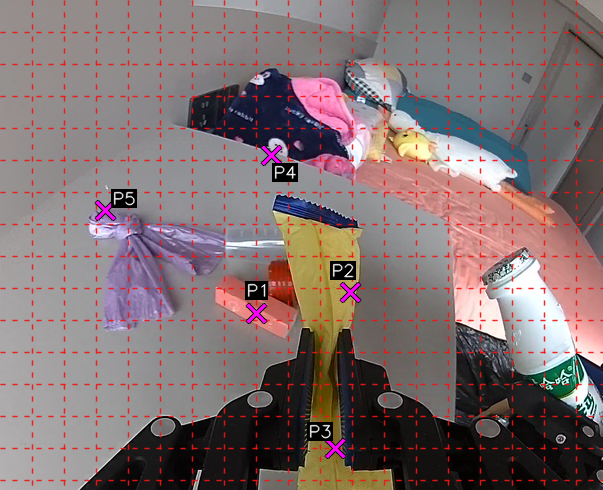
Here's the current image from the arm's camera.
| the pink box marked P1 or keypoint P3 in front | keypoint P3 |
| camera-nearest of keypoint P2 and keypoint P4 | keypoint P2 |
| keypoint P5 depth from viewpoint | 30 cm |
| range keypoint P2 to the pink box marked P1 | 12 cm |
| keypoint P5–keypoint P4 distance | 26 cm |
